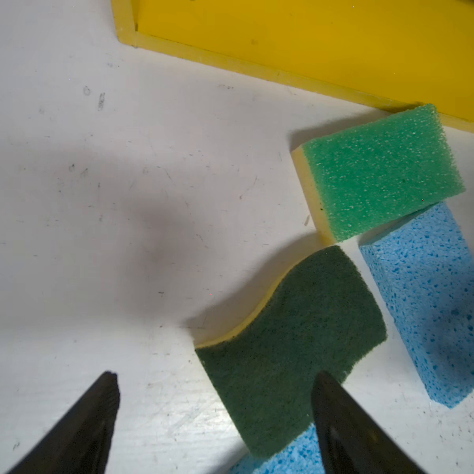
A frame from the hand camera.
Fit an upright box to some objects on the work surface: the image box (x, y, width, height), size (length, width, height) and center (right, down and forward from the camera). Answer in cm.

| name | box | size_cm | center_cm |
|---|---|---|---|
| light green sponge | [292, 105, 172, 140] | [11.7, 6.5, 2.1] | [10.0, -4.4, 20.4] |

